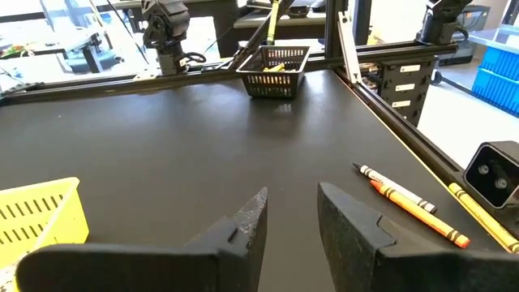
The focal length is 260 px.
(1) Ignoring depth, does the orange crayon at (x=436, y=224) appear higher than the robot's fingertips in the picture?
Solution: No.
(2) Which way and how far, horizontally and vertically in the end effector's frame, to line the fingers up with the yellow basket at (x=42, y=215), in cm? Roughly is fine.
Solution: Aligning the claw with the yellow basket at (x=42, y=215) in the gripper's own frame takes 21 cm to the left and 8 cm down.
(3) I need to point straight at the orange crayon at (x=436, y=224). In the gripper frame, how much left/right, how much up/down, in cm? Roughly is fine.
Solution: Aligning the claw with the orange crayon at (x=436, y=224) in the gripper's own frame takes 13 cm to the right and 8 cm down.
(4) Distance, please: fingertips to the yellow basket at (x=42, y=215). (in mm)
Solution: approx 244 mm
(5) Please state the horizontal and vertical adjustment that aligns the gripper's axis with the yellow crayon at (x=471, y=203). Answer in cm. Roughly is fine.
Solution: The in-plane displacement from the gripper axis to the yellow crayon at (x=471, y=203) amounts to 18 cm to the right and 7 cm down.
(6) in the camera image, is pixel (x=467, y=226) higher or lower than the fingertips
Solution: In the camera image, pixel (x=467, y=226) appears lower than the fingertips.
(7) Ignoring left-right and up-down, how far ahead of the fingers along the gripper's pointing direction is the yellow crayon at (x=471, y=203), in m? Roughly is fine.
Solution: Looks like 0.11 m.
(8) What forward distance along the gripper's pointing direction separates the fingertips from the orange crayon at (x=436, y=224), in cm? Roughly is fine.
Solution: That'd be 8 cm.
